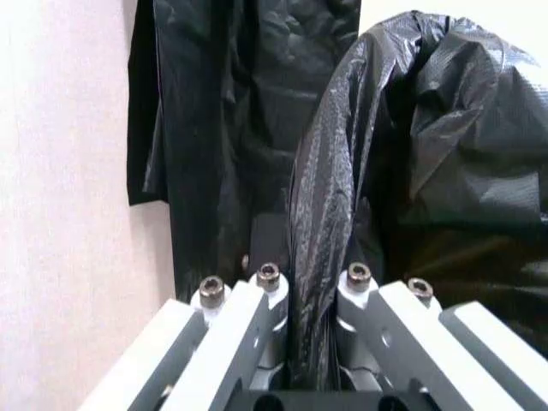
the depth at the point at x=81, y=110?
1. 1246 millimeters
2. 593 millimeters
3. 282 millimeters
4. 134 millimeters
3. 282 millimeters
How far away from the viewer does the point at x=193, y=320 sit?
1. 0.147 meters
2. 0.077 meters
2. 0.077 meters
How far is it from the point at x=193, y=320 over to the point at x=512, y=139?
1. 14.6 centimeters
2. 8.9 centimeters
1. 14.6 centimeters
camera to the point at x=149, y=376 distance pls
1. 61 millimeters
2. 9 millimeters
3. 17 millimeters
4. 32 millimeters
1. 61 millimeters
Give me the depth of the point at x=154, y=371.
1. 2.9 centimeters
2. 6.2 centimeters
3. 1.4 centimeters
2. 6.2 centimeters
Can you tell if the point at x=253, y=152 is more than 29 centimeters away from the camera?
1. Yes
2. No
1. Yes
